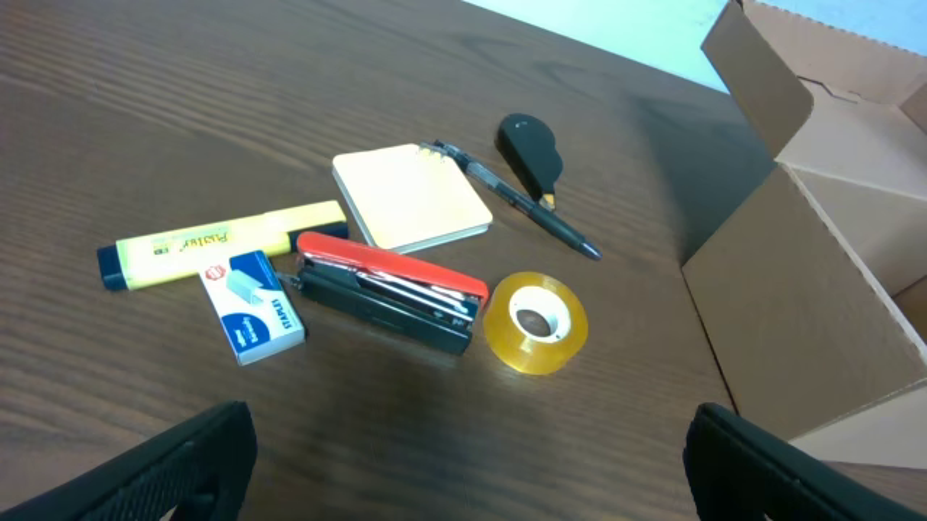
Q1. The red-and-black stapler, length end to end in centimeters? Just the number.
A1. 9.5

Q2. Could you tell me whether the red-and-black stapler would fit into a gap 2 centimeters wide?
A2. nope

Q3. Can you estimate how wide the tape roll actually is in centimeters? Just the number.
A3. 5.3

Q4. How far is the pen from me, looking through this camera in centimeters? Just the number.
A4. 32.3

